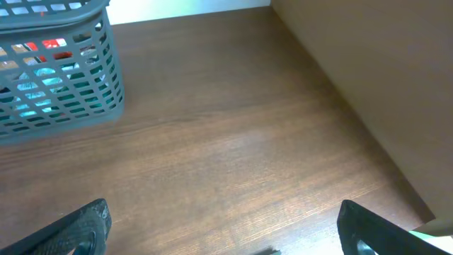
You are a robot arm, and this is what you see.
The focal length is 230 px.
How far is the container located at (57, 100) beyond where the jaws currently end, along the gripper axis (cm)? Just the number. 31.6
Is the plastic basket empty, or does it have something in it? The basket has something in it, as colours show through its holes.
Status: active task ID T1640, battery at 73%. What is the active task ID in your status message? The active task ID is T1640.
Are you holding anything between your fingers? No, nothing is held.
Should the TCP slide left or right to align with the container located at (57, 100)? left
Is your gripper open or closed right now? My gripper is open, with its two fingers spread wide apart.
